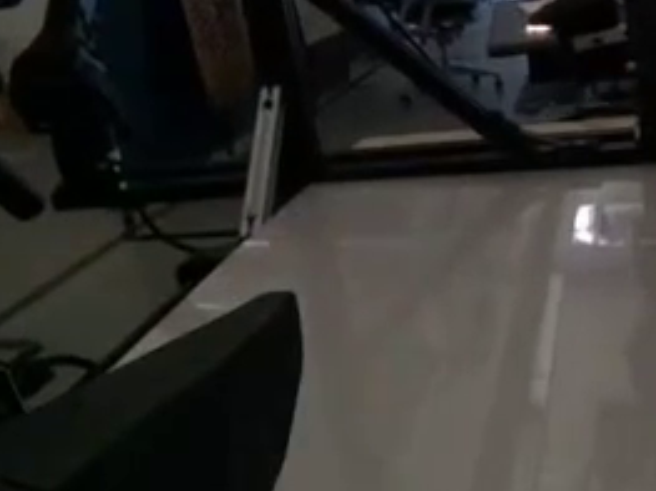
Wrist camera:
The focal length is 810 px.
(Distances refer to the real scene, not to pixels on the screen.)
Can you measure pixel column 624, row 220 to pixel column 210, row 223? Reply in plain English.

Around 17.8 inches, point to point.

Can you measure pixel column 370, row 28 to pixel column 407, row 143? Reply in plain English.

Around 5.5 inches, point to point.

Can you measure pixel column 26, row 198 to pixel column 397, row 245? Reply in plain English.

Around 13.5 inches, point to point.

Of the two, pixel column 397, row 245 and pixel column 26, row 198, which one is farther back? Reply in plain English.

Pixel column 26, row 198 lies farther out.

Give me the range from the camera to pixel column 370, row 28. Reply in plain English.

I'd say 29.0 inches.

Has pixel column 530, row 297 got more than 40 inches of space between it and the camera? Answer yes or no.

no

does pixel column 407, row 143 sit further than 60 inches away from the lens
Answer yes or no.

no

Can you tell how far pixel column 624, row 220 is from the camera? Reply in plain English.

That's 22.6 inches.

